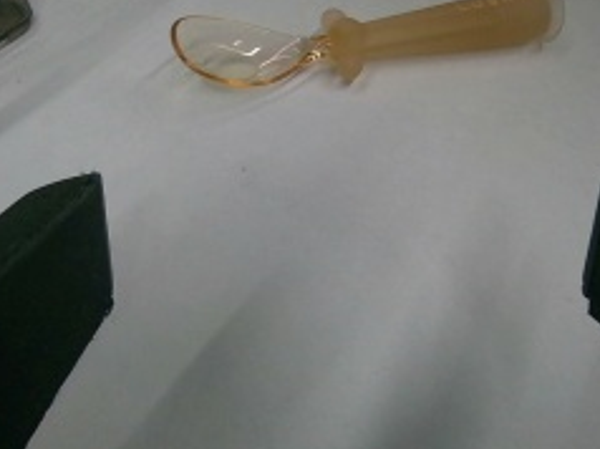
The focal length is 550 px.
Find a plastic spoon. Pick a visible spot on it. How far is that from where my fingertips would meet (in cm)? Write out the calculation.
Where the fingertips would meet: pixel (346, 200), depth: about 11.4 cm
Plastic spoon: pixel (238, 54), depth: about 18.5 cm
Forward = object depth - fingertip depth = 18.5 - 11.4 = 7.1 cm
Right of the fingertips: about -3.0 cm
Down from the fingertips: about -4.5 cm
Total distance = sqrt(forward^2 + right^2 + down^2) = sqrt(7.1^2 + (-3.0)^2 + (-4.5)^2) = 8.9 cm
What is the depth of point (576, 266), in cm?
14.0
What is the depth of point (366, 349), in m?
0.125
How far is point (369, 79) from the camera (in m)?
0.180
